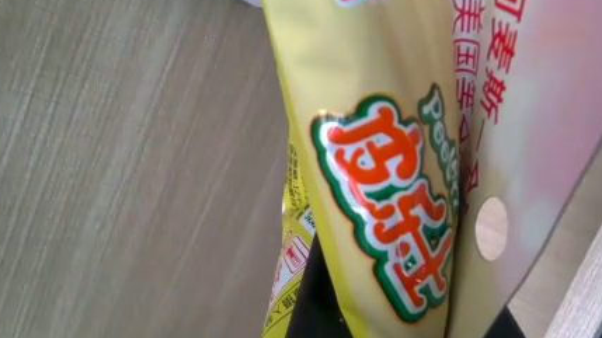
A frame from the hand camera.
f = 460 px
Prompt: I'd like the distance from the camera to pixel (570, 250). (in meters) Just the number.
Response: 0.29

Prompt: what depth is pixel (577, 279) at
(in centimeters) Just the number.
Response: 27

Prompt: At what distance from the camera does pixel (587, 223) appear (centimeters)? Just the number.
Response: 28

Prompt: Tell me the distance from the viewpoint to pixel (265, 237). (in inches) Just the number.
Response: 15

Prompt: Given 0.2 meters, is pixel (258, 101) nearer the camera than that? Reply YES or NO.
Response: NO

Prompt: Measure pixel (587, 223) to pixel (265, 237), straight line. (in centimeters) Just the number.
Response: 24

